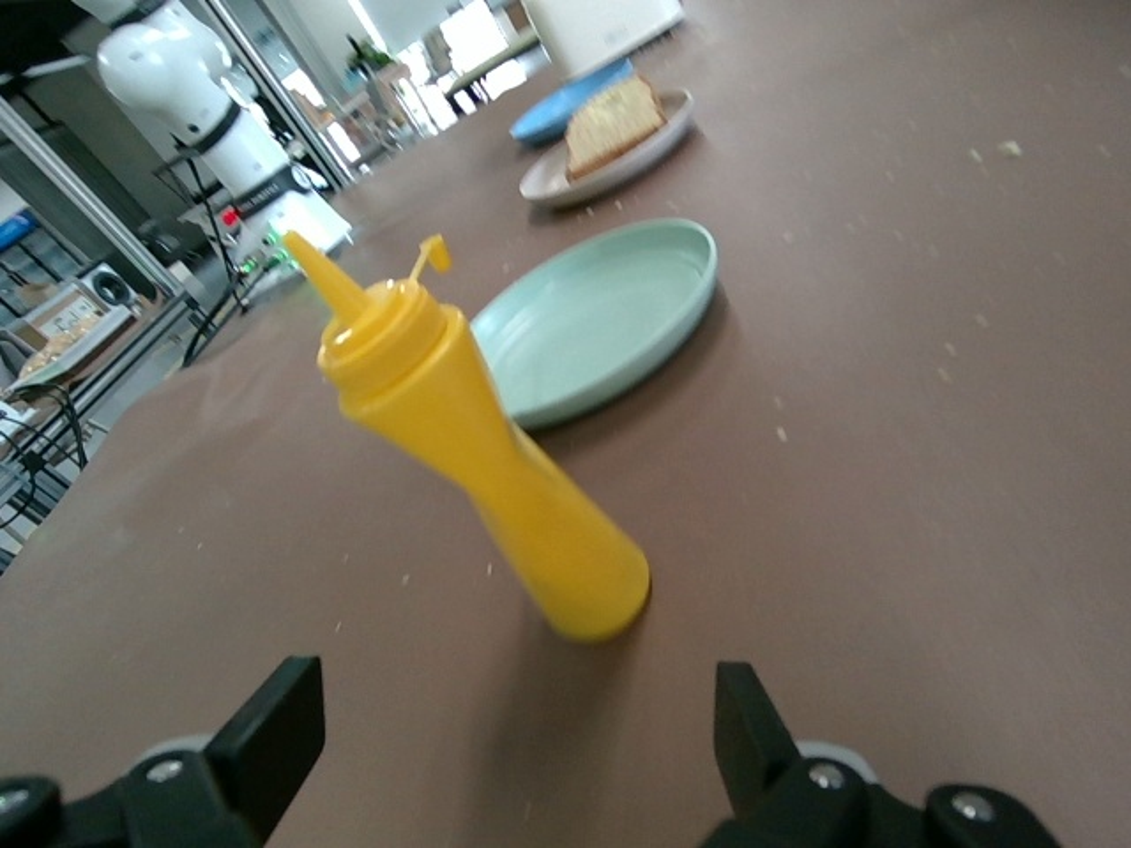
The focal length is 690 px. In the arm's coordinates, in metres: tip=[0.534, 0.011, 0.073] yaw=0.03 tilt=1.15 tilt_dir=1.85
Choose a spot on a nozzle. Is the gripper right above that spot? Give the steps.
Nozzle: at (347, 299)
Spot straight below the gripper: (657, 813)
Offset right in the image ≈ -0.018 m
Offset up in the image ≈ 0.086 m
Image right, in the arm's axes = (cos(yaw), sin(yaw)) = (cos(0.03), sin(0.03)) = (1.000, 0.030)
Image up, in the arm's axes = (-sin(yaw), cos(yaw)) = (-0.030, 1.000)
Move = offset right × image right + offset up × image up = -0.018 × (1.000, 0.030) + 0.086 × (-0.030, 1.000) = (-0.021, 0.085) m
Target = tip + move = (0.534, 0.011) + (-0.021, 0.085) = (0.513, 0.096) m
Length of the move = √((-0.021)² + 0.085²) = 0.088 m
Lined up (within 0.02 m)? 0.088 ≥ 0.02, so no
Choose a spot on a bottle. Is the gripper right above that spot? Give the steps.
Bottle: at (402, 361)
Spot straight below the gripper: (657, 813)
Offset right in the image ≈ -0.012 m
Offset up in the image ≈ 0.075 m
Image right, in the arm's axes = (cos(yaw), sin(yaw)) = (cos(0.03), sin(0.03)) = (1.000, 0.030)
Image up, in the arm's axes = (-sin(yaw), cos(yaw)) = (-0.030, 1.000)
Move = offset right × image right + offset up × image up = -0.012 × (1.000, 0.030) + 0.075 × (-0.030, 1.000) = (-0.014, 0.075) m
Target = tip + move = (0.534, 0.011) + (-0.014, 0.075) = (0.520, 0.086) m
Length of the move = √((-0.014)² + 0.075²) = 0.076 m
Lined up (within 0.02 m)? 0.076 ≥ 0.02, so no
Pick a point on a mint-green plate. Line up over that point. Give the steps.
Mint-green plate: at (594, 318)
Spot straight below the gripper: (657, 813)
Offset right in the image ≈ 0.000 m
Offset up in the image ≈ 0.318 m
Image right, in the arm's axes = (cos(yaw), sin(yaw)) = (cos(0.03), sin(0.03)) = (1.000, 0.030)
Image up, in the arm's axes = (-sin(yaw), cos(yaw)) = (-0.030, 1.000)
Move = offset right × image right + offset up × image up = 0.000 × (1.000, 0.030) + 0.318 × (-0.030, 1.000) = (-0.010, 0.318) m
Target = tip + move = (0.534, 0.011) + (-0.010, 0.318) = (0.524, 0.329) m
Length of the move = √((-0.010)² + 0.318²) = 0.318 m
Already lined up (within 0.02 m)? 0.318 ≥ 0.02, so no
